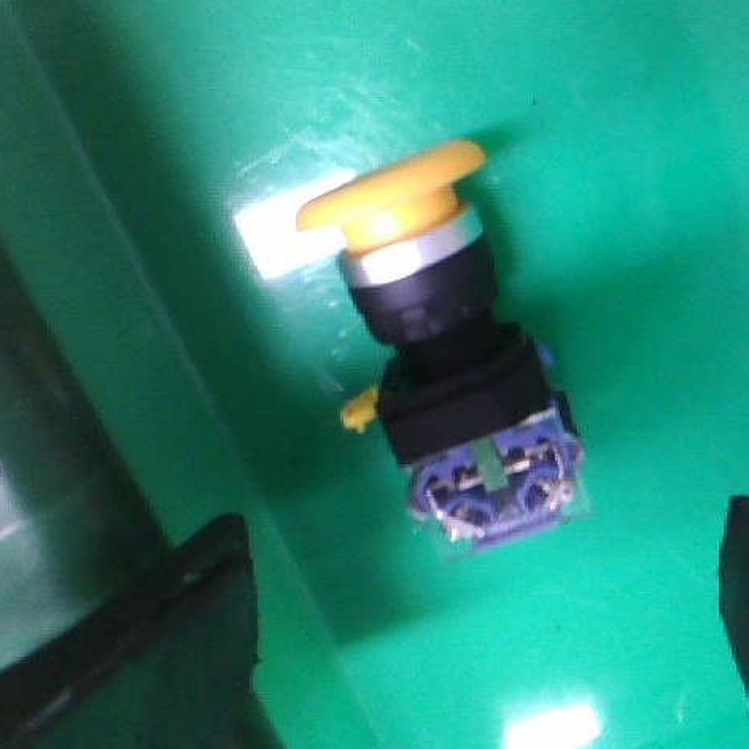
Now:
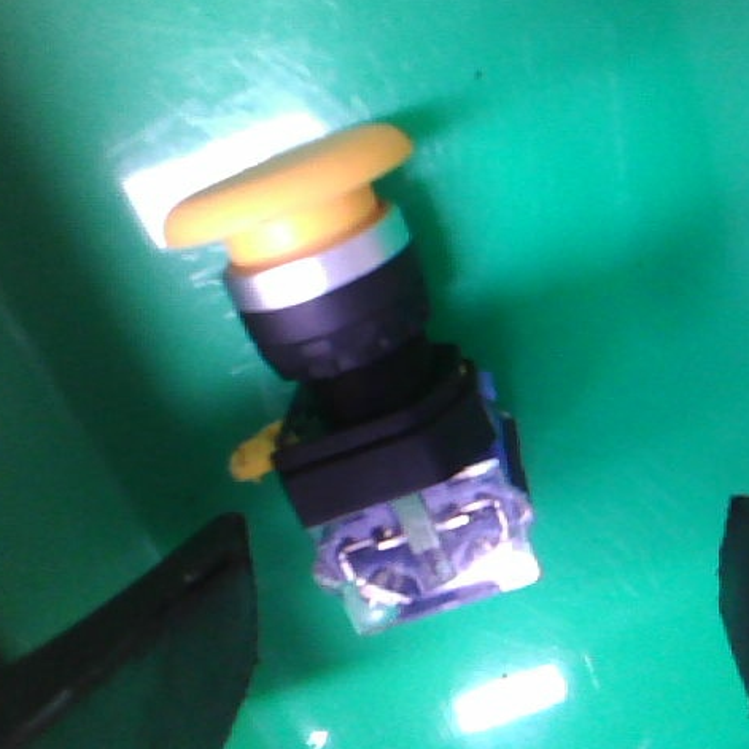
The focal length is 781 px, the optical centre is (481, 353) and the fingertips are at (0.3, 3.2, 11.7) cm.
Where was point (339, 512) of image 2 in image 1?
[428, 453]
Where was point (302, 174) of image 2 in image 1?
[403, 174]
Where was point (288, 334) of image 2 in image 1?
[390, 304]
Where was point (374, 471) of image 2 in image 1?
[456, 418]
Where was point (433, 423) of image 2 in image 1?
[502, 379]
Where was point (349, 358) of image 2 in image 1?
[437, 322]
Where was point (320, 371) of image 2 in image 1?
[414, 334]
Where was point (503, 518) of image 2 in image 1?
[560, 461]
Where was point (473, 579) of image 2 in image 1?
[535, 514]
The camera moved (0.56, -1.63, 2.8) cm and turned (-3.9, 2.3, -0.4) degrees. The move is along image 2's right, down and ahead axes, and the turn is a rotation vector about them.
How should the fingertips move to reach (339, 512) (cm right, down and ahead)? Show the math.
Match in image 1: (428, 453)
Lens distortion: small
Without the rotation = (428, 453) rotated by (3.9, -2.3, 0.4) degrees = (396, 399)
Disparity in y = 399 - 512 = -113 px
Pixels from centre = 399 - 353 = 46 px
Depth = (focal length × move down - pixels from centre × move ahead) / disparity = (781 × (-1.63) - 46 × 2.8) / (-113) = (-1273.03 - 128.8) / (-113) = -1401.83 / (-113) = 12.4 cm
Right of the camera = (x - centre x) × depth / focal length = (339 - 481) × 12.4 / 781 = -2.3 cm
Down from the camera = (y - centre y) × depth / focal length = (512 - 353) × 12.4 / 781 = 2.5 cm
From the fingertips = (right, down, depth) - fingertips = (-2.3, 2.5, 12.4) - (0.3, 3.2, 11.7) = (-2.6, -0.7, 0.7) cm
Between the fingers? maybe
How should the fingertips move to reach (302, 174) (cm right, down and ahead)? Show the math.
Match in image 1: (403, 174)
Lens distortion: small
Without the rotation = (403, 174) rotated by (3.9, -2.3, 0.4) degrees = (371, 115)
Disparity in x = 371 - 302 = 69 px
Pixels from centre = 371 - 481 = -110 px
Depth = (focal length × move right - pixels from centre × move ahead) / disparity = (781 × 0.56 - (-110) × 2.8) / 69 = (437.36 - (-308)) / 69 = 745.36 / 69 = 10.8 cm
Right of the camera = (x - centre x) × depth / focal length = (302 - 481) × 10.8 / 781 = -2.5 cm
Down from the camera = (y - centre y) × depth / focal length = (174 - 353) × 10.8 / 781 = -2.5 cm
From the fingertips = (right, down, depth) - fingertips = (-2.5, -2.5, 10.8) - (0.3, 3.2, 11.7) = (-2.8, -5.7, -0.9) cm
Between the fingers? no
